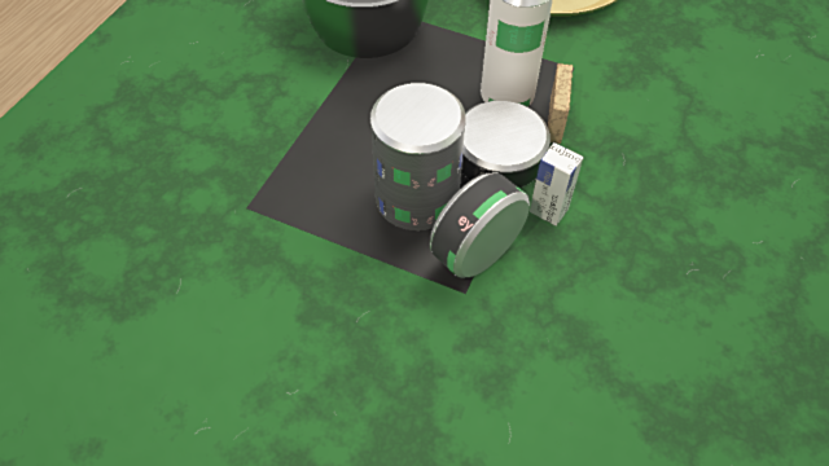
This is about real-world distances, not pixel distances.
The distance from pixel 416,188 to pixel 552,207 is 12.4 cm.
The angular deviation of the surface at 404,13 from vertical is 4°.
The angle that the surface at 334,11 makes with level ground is 89°.
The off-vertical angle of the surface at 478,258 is 0°.
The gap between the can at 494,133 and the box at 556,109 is 0.7 cm.
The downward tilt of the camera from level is 55°.
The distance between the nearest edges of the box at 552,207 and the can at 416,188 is 6.3 cm.
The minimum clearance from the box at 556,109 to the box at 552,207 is 6.4 cm.
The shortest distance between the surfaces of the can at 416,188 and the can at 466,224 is 2.3 cm.
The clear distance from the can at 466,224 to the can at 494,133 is 2.8 cm.
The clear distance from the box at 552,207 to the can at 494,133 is 1.4 cm.
